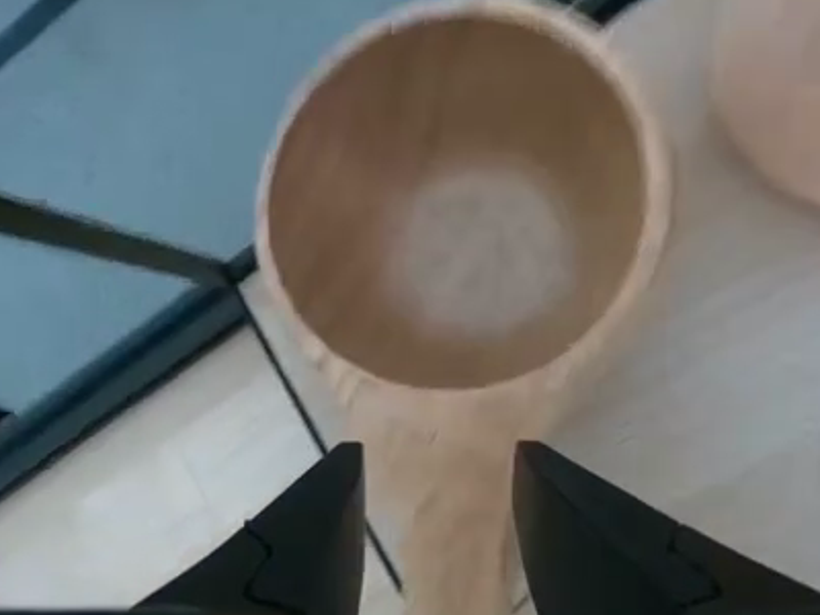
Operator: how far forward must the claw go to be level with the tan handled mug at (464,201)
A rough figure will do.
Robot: 9 centimetres
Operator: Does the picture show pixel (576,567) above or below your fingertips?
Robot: Below
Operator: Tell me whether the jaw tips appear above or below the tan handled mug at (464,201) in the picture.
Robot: Below
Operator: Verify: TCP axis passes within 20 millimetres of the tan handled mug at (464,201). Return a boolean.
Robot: False
